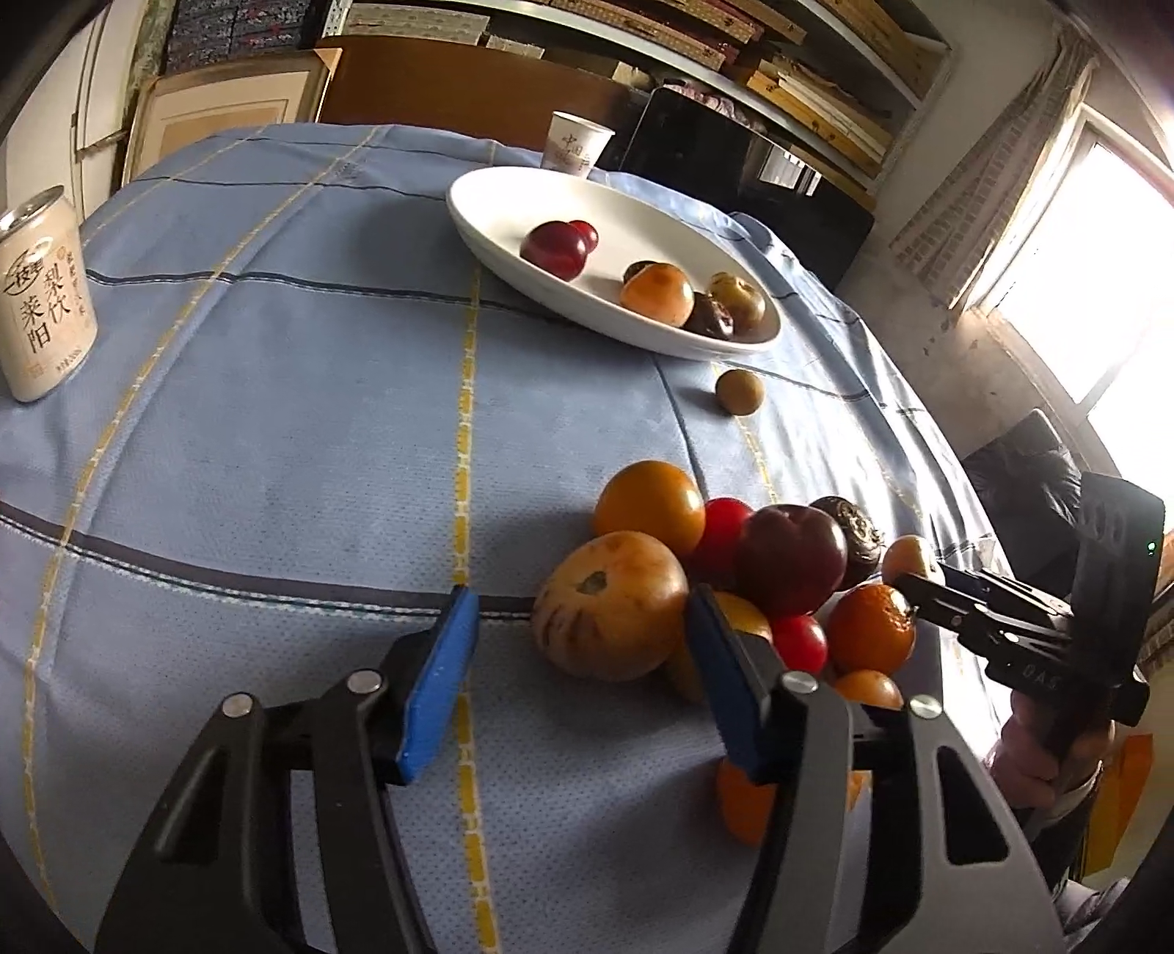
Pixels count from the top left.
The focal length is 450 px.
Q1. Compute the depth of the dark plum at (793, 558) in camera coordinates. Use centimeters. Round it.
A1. 13 cm

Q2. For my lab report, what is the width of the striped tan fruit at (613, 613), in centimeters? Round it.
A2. 4 cm

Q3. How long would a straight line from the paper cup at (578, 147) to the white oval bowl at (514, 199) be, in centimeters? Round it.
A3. 17 cm

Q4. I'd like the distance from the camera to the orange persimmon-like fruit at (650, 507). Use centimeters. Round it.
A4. 15 cm

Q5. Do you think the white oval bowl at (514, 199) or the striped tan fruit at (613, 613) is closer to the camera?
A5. The striped tan fruit

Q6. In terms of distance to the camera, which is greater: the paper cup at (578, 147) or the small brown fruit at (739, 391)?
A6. The paper cup

